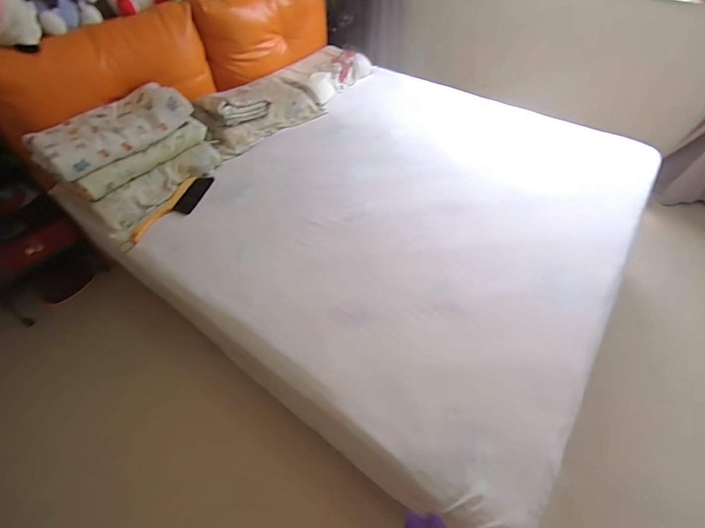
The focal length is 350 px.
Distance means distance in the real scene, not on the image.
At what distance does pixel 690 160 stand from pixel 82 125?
10.016 ft

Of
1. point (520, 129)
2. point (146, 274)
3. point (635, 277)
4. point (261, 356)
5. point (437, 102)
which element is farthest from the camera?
point (635, 277)

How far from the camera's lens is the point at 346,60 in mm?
1906

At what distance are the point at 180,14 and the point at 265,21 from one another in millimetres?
421

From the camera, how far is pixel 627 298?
6.560 feet

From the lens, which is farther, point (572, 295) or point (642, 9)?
point (642, 9)

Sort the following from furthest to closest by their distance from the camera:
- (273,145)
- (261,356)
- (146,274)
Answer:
(273,145) > (146,274) > (261,356)

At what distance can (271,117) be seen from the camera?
158.5cm

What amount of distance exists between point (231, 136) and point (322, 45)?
0.96 m

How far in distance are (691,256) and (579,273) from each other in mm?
1661

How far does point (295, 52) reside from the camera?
6.164ft

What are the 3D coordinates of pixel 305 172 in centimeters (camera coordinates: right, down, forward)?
(-18.6, -36.3, 138.8)

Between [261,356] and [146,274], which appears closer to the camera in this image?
[261,356]

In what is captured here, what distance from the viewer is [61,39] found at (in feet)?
3.66

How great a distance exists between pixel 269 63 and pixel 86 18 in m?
0.81

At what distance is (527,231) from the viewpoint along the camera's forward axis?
1.20m

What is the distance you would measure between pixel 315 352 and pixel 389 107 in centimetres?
136.6

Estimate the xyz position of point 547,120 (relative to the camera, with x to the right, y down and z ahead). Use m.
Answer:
(1.004, -0.739, 1.786)

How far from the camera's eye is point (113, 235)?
1.25 metres

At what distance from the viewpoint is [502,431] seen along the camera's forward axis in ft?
2.66

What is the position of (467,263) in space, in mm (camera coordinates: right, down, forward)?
(392, -2, 1186)

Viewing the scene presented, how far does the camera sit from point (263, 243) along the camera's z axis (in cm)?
122.4

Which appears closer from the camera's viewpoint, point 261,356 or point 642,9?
point 261,356
